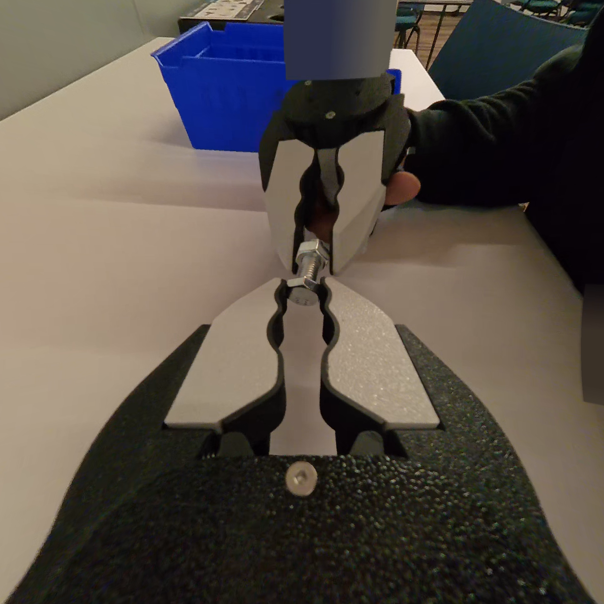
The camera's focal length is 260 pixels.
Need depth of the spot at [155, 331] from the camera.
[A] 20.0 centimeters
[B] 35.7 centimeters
A
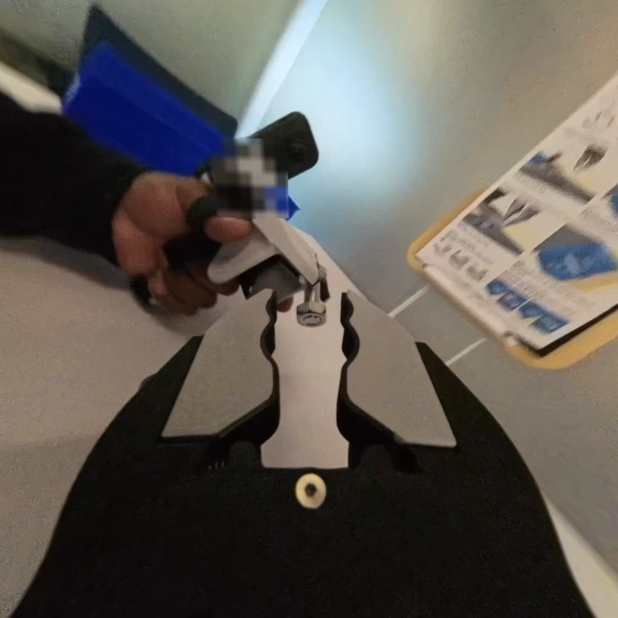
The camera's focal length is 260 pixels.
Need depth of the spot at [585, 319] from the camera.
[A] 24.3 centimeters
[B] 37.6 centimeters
B
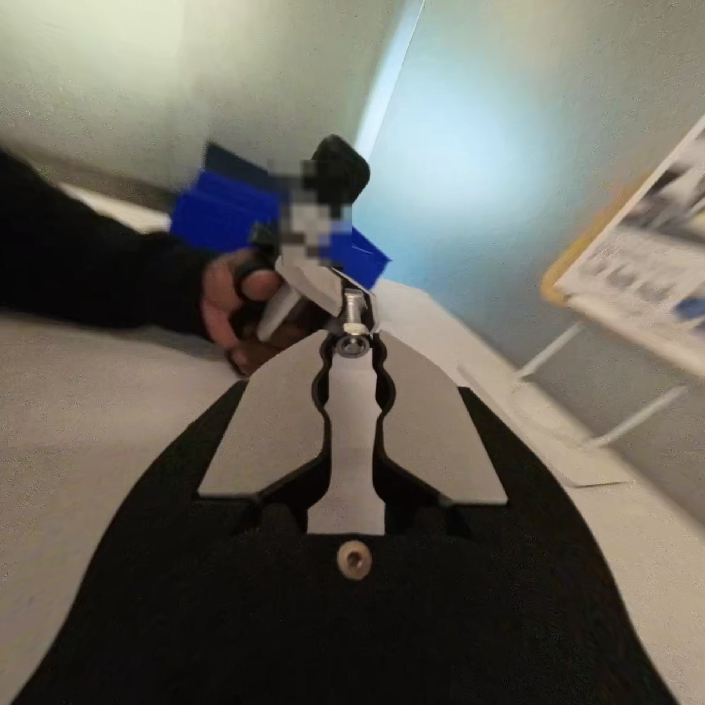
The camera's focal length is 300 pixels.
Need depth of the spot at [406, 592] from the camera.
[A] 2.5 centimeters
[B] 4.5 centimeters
B
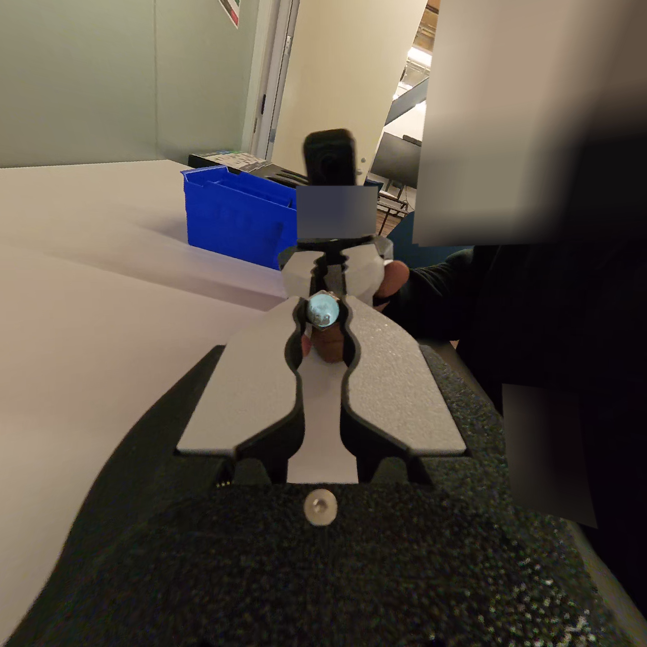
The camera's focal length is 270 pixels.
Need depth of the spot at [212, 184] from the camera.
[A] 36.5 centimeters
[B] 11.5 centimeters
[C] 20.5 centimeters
A
